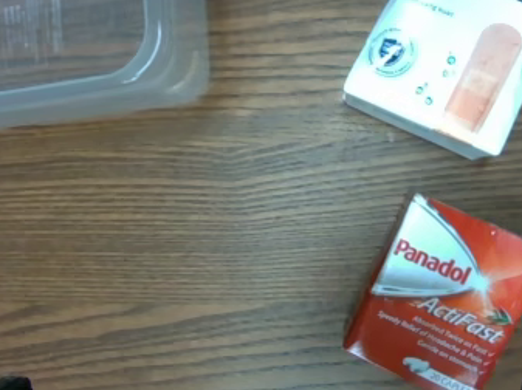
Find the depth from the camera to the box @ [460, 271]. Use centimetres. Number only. 24.0
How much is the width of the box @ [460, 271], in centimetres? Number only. 7.0
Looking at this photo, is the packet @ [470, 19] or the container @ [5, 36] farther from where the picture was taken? container
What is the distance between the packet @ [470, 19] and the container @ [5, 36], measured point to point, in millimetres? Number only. 270
